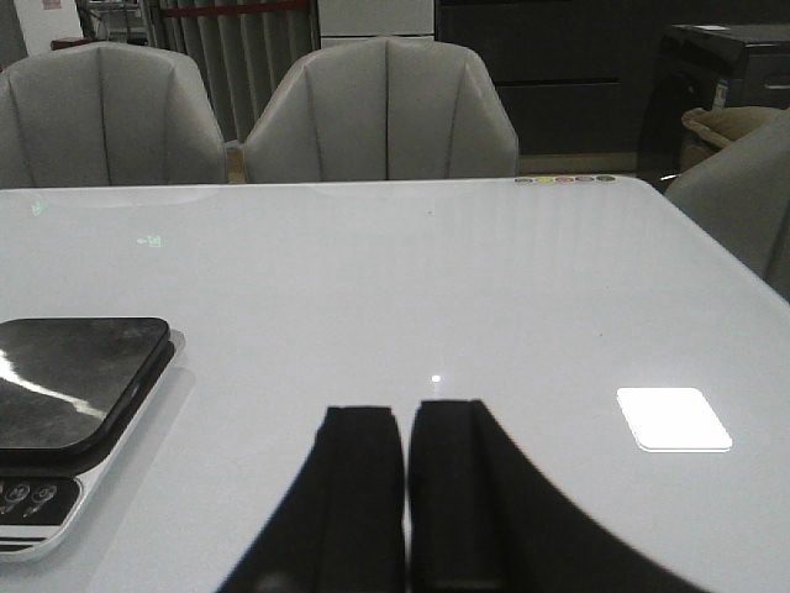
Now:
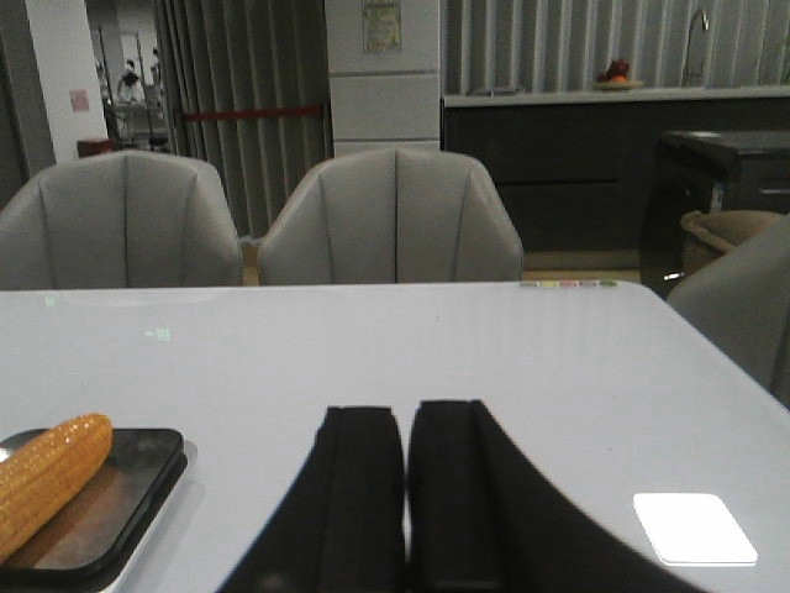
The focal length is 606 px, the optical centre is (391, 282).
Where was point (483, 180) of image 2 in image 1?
[479, 73]
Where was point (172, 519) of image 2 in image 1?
[162, 404]
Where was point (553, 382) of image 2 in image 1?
[546, 274]
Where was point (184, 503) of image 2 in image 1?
[174, 389]
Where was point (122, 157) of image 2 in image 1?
[95, 49]
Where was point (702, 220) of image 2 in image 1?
[704, 117]
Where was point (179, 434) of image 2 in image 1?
[165, 323]
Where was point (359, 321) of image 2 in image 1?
[349, 217]
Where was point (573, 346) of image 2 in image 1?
[567, 239]
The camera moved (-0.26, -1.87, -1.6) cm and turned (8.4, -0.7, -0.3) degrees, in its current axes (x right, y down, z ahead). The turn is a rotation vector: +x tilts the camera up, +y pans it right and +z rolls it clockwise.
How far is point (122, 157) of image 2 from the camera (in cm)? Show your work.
Match in image 1: (95, 49)
Lens distortion: small
Corrected for the turn = (95, 49) rotated by (-8.4, 0.7, 0.3) degrees = (118, 146)
Parallax in y = 146 - 157 = -11 px
Pixels from centre = 146 - 282 = -136 px
Depth = (focal length * move down - pixels from centre * move ahead) / parallax = (606 * (-1.87) - (-136) * (-1.6)) / (-11) = (-1133.22 - 217.6) / (-11) = -1350.82 / (-11) = 122.8 cm
